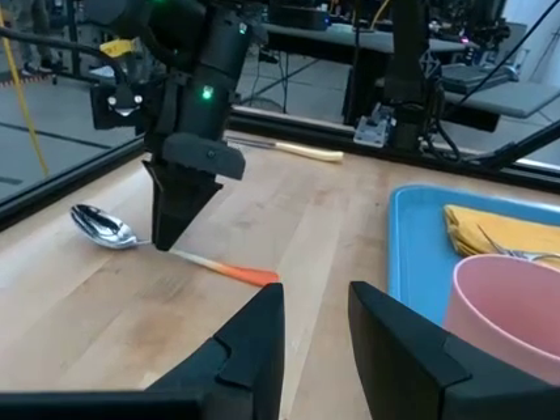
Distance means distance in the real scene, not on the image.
A straight line from the point at (x=49, y=94) to the point at (x=140, y=175) would be 367.1 cm long.
The distance between the lens and the point at (x=140, y=175) is 53.4 cm.
The camera sees the point at (x=49, y=94) at a depth of 359.2 cm.
The segment joining the point at (x=450, y=355) and the point at (x=8, y=198) has a length of 45.8 cm.
